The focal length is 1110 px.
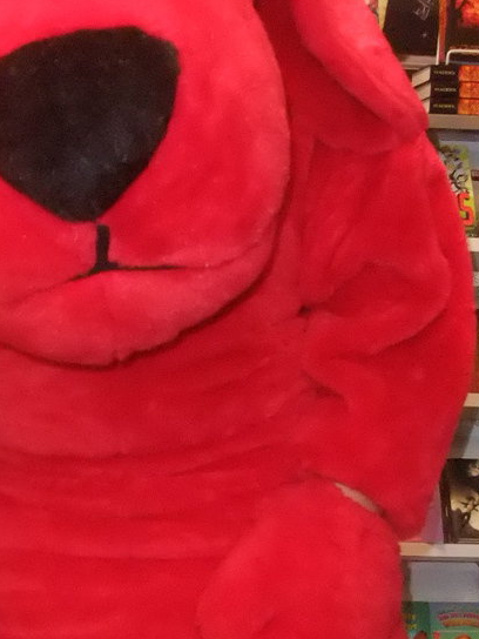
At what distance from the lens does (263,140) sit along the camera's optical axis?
2.37 feet

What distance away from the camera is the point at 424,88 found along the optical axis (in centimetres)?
209

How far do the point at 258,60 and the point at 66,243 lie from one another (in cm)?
18

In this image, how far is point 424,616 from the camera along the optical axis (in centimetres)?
226

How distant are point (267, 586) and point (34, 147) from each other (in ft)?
1.27

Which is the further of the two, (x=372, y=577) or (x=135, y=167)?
(x=372, y=577)

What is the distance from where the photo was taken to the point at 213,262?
713 mm

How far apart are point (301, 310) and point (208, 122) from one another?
313 millimetres

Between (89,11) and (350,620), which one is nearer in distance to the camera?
(89,11)

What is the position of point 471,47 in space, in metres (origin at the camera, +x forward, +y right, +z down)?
(2.22, 0.45, -0.53)

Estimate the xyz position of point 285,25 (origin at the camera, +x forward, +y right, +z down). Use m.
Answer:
(0.91, 0.04, -0.24)

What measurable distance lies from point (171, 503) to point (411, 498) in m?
0.20

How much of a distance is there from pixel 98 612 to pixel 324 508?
7.9 inches

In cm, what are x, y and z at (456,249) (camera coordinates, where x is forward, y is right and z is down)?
(96, 18, -6)

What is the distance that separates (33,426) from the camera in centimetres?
89

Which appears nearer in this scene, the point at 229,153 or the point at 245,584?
the point at 229,153

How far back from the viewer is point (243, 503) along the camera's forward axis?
35.9 inches

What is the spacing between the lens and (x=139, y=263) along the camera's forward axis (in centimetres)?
70

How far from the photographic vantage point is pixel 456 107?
208 centimetres

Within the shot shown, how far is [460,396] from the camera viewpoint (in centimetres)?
95

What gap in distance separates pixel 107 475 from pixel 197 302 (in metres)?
0.23
